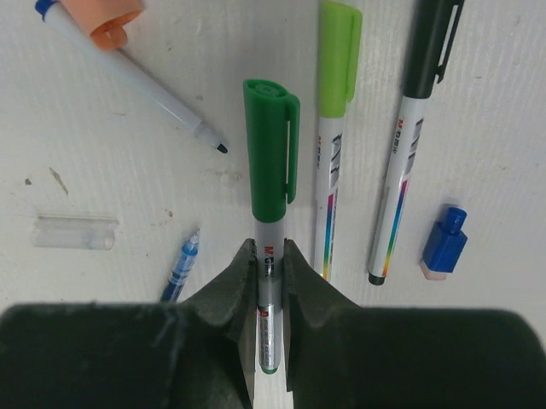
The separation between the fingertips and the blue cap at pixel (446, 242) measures 0.09 m.
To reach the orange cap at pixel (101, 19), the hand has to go left.
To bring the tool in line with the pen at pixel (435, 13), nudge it right.
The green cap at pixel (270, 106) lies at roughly 0.08 m from the camera.
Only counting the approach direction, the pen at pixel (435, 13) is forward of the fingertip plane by 0.05 m.
